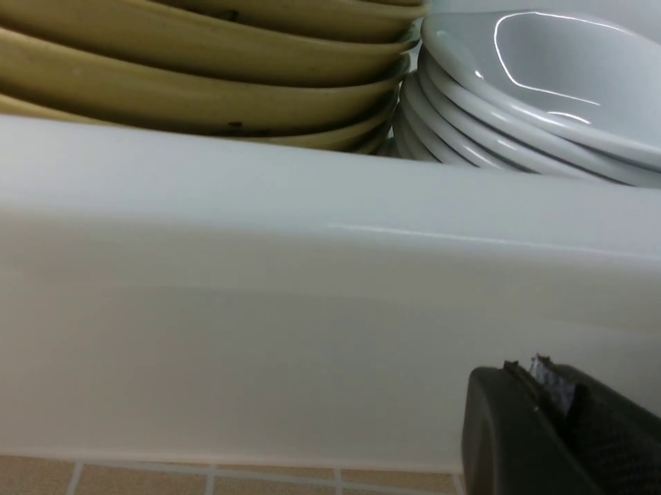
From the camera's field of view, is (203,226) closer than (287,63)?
Yes

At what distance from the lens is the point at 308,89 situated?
0.195 m

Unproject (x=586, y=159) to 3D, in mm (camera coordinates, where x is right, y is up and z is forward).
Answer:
(70, 24, 176)

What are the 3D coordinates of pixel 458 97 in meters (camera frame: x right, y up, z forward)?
(0.040, 0.047, 0.199)

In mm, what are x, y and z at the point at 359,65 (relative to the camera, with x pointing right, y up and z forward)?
(9, 59, 205)

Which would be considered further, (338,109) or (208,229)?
(338,109)

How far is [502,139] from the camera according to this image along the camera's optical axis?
0.188m

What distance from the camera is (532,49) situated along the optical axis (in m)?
0.270

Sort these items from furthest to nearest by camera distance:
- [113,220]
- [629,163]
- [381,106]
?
[381,106], [629,163], [113,220]

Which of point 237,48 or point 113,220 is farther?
point 237,48

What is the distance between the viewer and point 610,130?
0.257 meters

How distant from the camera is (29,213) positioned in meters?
0.120

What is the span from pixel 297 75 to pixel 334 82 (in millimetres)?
17

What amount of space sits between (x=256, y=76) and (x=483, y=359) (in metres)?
0.105

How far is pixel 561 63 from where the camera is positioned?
27.3 centimetres

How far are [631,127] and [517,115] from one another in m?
0.099

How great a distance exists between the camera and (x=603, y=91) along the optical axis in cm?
26.7

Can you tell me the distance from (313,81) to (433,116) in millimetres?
41

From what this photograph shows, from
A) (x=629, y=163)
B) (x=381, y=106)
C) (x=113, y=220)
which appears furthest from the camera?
(x=381, y=106)

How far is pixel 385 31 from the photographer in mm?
212

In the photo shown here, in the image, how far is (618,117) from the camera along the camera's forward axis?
26.1 cm

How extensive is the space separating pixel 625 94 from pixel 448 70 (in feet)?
0.340

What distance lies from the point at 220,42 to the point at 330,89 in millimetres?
41
